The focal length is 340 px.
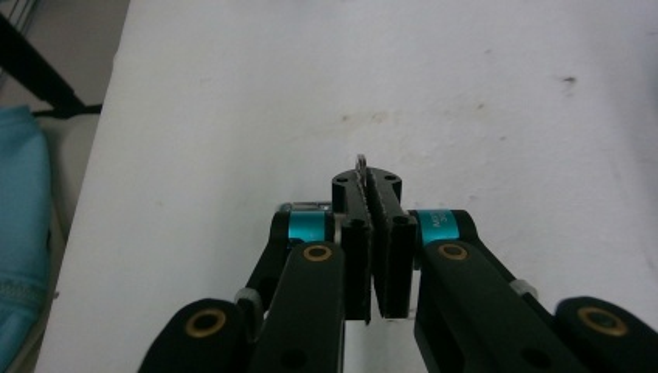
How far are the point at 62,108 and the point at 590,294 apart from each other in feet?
2.189

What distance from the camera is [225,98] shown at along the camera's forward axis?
0.621ft

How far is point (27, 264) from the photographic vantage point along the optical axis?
0.279 m

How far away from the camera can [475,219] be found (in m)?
0.152

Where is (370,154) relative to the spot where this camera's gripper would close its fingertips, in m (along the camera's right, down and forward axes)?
(0.012, -0.022, 0.056)

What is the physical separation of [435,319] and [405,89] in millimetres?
139

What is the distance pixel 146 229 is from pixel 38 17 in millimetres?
1487

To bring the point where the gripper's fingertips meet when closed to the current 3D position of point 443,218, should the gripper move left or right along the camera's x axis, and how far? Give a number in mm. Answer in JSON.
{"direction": "right", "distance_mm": 21}

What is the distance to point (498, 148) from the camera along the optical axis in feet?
0.539

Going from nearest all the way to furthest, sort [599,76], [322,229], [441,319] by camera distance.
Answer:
[441,319], [322,229], [599,76]

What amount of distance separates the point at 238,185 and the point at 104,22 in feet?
4.322

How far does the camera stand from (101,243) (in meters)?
0.163

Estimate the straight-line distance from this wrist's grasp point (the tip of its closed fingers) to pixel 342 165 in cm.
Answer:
5.8

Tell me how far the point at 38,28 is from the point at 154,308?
4.833 ft

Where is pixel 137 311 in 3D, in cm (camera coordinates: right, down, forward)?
(-8.5, 5.6, 14.9)

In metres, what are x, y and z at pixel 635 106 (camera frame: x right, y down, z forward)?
(0.153, -0.039, 0.167)

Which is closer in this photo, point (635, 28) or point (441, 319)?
point (441, 319)

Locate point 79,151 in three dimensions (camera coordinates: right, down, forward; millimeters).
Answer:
(-251, -35, 338)

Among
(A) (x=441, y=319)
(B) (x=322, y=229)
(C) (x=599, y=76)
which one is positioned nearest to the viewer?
(A) (x=441, y=319)

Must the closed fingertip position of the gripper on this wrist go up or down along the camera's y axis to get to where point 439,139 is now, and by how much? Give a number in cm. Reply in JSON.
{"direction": "up", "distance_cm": 3.0}

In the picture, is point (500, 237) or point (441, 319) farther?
point (500, 237)

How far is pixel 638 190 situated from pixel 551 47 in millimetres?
87

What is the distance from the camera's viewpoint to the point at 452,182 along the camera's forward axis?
159mm

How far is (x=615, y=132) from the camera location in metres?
0.163

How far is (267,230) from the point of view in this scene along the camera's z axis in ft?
0.518

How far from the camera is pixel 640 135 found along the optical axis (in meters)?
0.161
